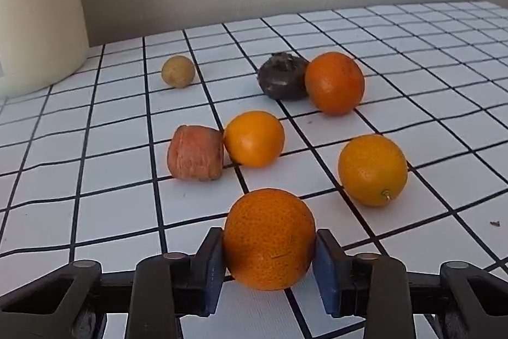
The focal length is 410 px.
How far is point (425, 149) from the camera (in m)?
0.25
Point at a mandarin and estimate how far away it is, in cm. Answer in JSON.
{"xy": [269, 239], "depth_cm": 13.5}
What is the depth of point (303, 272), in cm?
14.0
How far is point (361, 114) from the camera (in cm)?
28.7
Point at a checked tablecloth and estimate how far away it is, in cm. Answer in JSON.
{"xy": [463, 68], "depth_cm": 35.2}
